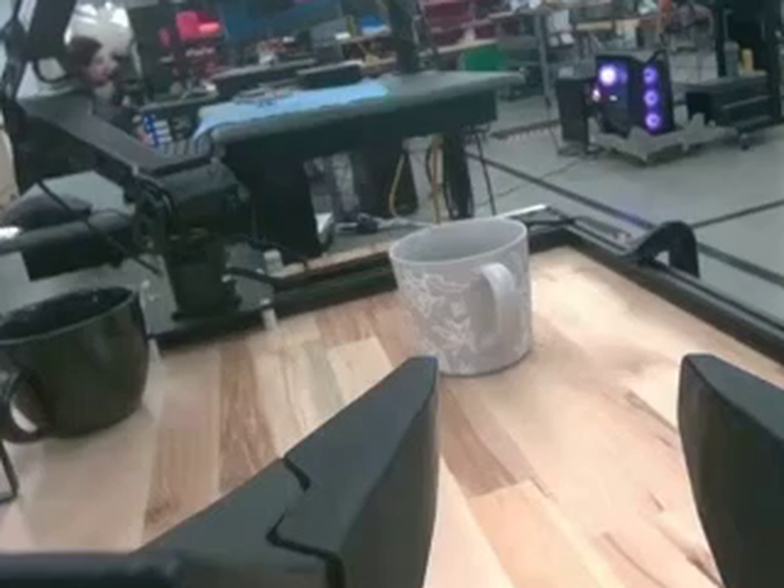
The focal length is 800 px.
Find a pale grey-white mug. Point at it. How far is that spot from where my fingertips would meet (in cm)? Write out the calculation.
Where the fingertips would meet: pixel (559, 381), depth ≈ 10.9 cm
Pale grey-white mug: pixel (461, 263), depth ≈ 54.3 cm
Forward = object depth - fingertip depth = 54.3 - 10.9 = 43.4 cm
Right of the fingertips ≈ -2.5 cm
Down from the fingertips ≈ -0.7 cm
Total distance = √(forward² + right² + down²) = √(43.4² + (-2.5)² + (-0.7)²) = 43.5 cm
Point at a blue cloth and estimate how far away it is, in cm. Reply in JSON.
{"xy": [341, 96], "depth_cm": 122.2}
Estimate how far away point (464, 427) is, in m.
0.507
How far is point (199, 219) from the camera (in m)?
0.719
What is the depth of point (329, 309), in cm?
76.2
